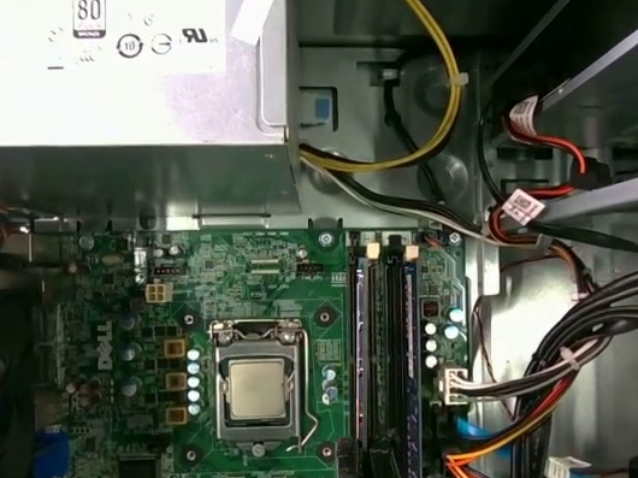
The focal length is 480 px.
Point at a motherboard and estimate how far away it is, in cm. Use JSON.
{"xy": [220, 354], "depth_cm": 25.9}
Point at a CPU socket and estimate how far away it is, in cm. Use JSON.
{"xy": [260, 354], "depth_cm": 26.0}
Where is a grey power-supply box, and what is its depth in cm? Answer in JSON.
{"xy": [118, 95], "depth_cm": 12.4}
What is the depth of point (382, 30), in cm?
26.3
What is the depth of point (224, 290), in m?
0.266
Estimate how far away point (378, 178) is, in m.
0.281
